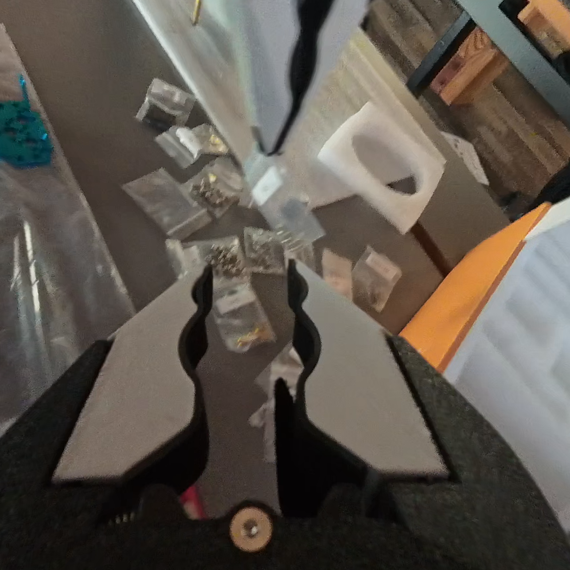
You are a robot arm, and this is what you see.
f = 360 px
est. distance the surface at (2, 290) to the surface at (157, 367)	18.0 centimetres.
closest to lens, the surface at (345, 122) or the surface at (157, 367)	The surface at (157, 367).
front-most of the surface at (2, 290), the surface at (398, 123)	The surface at (2, 290).
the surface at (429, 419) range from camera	7.4 centimetres.
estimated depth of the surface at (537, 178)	243.1 centimetres.
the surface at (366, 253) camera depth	33.5 centimetres.
